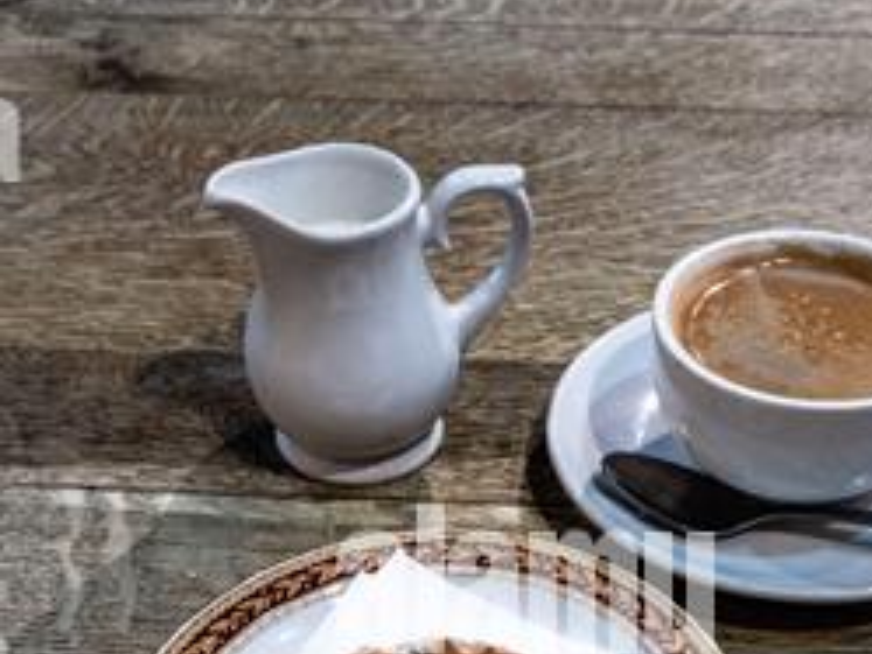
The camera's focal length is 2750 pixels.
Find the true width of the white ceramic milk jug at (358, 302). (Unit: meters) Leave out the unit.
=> 0.101
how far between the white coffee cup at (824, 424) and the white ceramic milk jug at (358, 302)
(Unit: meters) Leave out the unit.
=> 0.143
